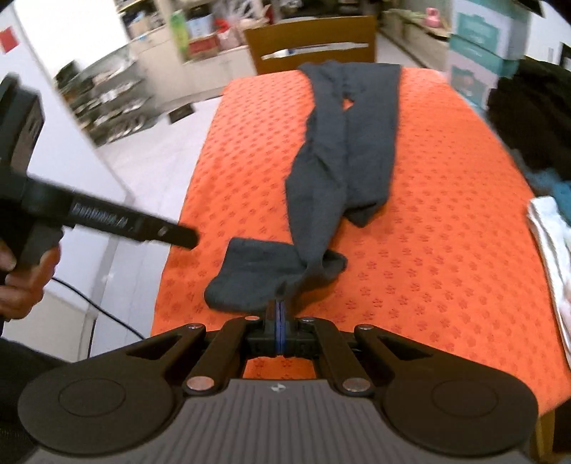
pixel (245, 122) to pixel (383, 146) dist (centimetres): 28.5
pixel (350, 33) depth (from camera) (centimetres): 62.7
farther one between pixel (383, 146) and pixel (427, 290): pixel (383, 146)
